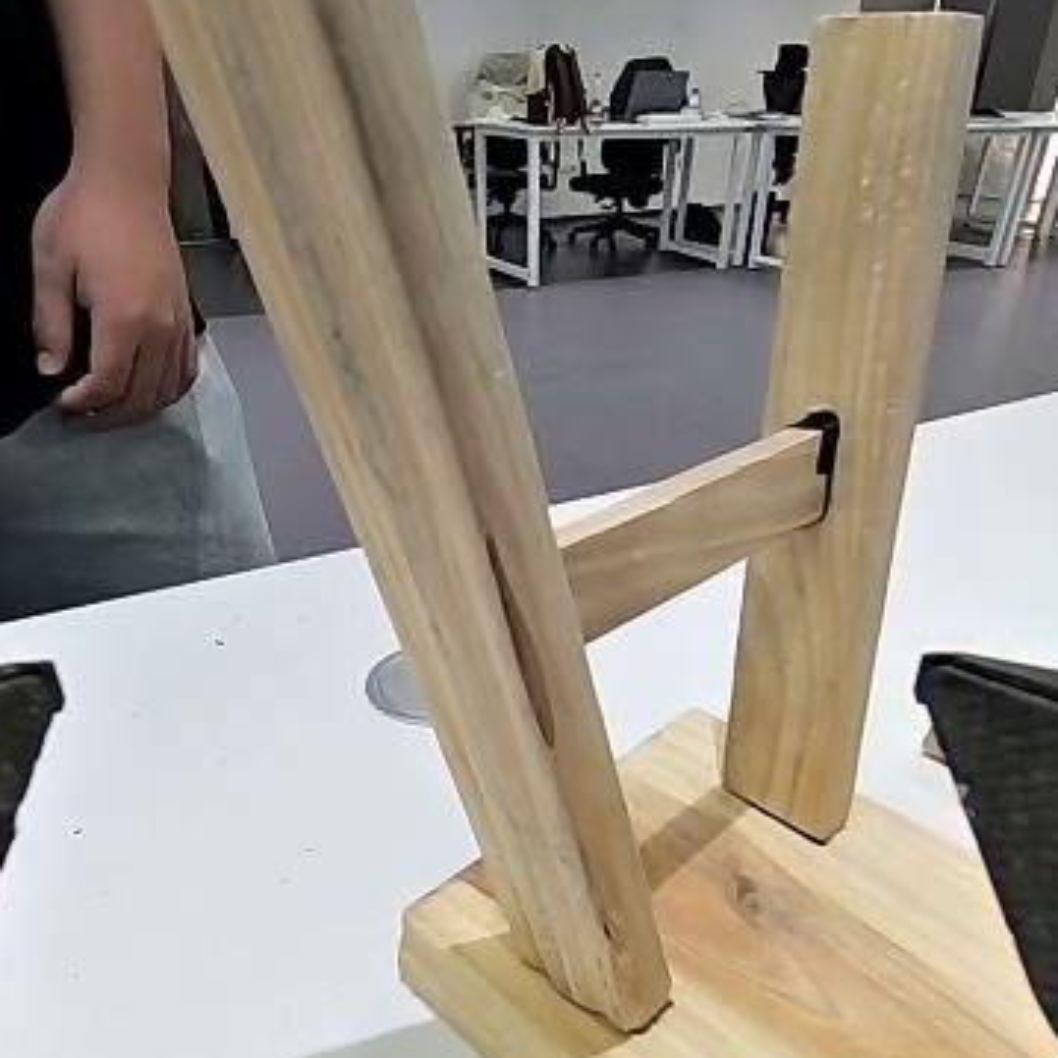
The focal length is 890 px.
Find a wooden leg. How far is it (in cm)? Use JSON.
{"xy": [888, 104], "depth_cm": 18.6}
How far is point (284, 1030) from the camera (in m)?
0.248
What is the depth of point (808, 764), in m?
0.260
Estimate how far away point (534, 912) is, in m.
0.204
